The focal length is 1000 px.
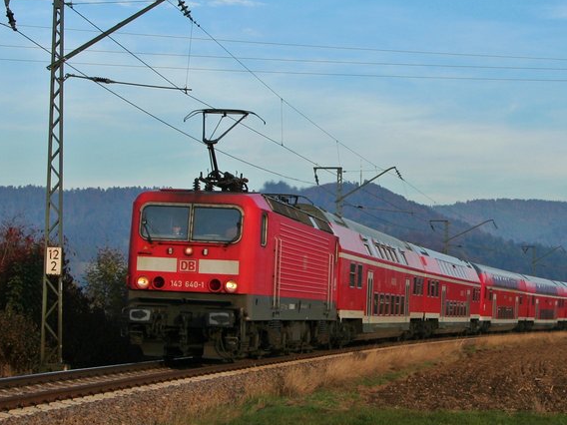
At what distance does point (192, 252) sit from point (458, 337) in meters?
30.3

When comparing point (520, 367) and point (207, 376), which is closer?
point (207, 376)

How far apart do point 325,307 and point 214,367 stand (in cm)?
667

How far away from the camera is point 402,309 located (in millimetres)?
40360

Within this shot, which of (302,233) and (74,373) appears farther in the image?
(302,233)

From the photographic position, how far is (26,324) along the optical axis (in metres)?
23.4

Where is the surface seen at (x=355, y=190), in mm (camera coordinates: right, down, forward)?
(3496, -1076, 48035)

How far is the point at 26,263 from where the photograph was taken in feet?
86.8

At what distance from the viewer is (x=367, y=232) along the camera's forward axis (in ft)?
121

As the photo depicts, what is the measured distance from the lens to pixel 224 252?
21.9 m

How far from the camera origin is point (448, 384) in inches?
921

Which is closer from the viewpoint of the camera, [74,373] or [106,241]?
[74,373]

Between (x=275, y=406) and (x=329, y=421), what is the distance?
2.53m

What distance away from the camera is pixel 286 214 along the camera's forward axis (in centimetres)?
2497

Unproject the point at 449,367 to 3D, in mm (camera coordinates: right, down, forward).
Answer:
(5044, 4733, 29881)

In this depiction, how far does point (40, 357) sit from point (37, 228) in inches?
237

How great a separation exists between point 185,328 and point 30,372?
370cm

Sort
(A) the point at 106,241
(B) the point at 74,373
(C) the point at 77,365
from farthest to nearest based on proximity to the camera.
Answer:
(A) the point at 106,241 → (C) the point at 77,365 → (B) the point at 74,373

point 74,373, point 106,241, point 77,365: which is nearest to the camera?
point 74,373

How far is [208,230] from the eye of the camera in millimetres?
22216

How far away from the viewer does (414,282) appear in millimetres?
42469

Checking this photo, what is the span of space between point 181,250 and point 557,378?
1035 cm

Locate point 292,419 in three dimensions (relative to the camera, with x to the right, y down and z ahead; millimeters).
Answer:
(150, 3227, 15509)
